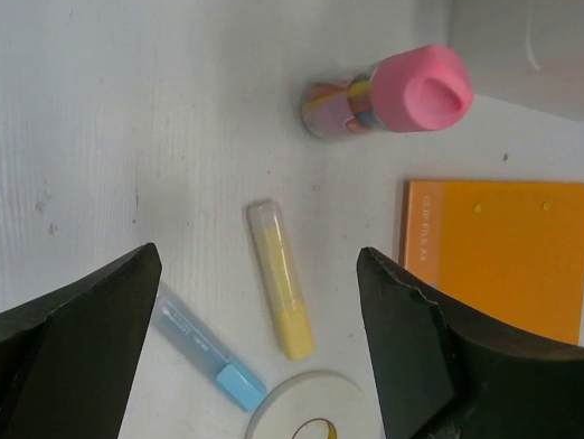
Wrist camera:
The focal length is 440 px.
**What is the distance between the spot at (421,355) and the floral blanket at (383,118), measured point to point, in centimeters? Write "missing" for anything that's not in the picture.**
missing

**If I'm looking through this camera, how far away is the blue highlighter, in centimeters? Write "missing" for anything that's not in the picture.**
29.9 centimetres

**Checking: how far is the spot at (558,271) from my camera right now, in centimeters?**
44.6 centimetres

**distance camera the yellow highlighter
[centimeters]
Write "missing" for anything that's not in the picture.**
31.3 centimetres

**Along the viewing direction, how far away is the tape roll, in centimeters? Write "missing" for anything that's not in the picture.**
35.1 centimetres

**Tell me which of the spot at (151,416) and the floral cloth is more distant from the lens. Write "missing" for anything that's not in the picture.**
missing

